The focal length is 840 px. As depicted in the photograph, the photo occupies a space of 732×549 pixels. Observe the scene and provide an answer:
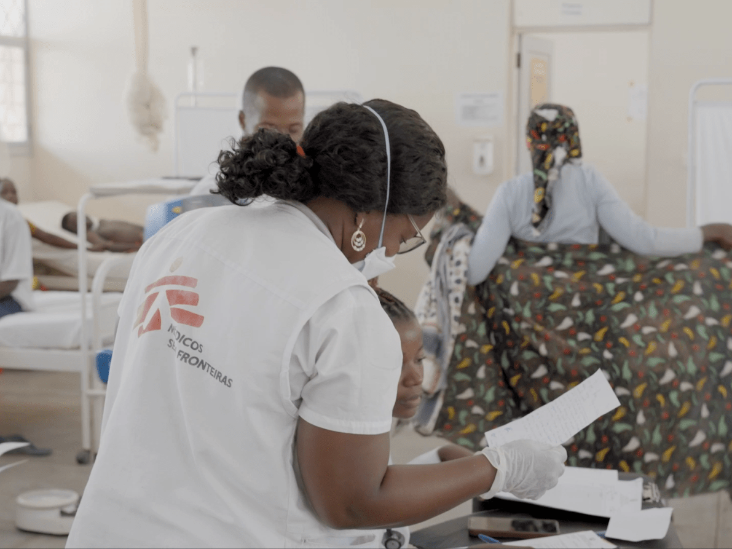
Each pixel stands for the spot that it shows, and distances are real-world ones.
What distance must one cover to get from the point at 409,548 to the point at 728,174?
2743 millimetres

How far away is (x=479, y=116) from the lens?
19.2ft

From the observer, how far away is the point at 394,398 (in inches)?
43.2

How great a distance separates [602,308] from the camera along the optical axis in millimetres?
3020

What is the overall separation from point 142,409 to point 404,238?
46 cm

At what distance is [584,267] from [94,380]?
2.54 meters

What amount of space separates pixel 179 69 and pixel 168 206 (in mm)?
4951

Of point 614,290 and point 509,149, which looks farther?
point 509,149

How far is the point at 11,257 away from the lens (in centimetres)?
418

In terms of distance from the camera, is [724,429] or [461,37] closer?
[724,429]

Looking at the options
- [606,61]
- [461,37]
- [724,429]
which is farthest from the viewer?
[606,61]

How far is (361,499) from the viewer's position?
1.08 m

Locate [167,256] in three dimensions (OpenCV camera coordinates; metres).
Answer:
(-0.29, -0.03, 1.23)

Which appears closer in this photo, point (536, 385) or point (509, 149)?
point (536, 385)

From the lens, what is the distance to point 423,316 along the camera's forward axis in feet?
11.2

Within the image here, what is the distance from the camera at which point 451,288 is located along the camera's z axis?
3.29m

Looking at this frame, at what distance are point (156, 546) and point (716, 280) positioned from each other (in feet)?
7.79

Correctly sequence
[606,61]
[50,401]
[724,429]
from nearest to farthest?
[724,429] < [50,401] < [606,61]

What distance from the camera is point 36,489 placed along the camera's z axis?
11.8 ft

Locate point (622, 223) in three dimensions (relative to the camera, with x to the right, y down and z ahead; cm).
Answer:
(95, -19, 311)

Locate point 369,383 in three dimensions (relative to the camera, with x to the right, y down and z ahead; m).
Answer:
(0.00, 0.14, 1.07)

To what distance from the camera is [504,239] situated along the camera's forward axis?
322cm

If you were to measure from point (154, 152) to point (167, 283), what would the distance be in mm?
5761
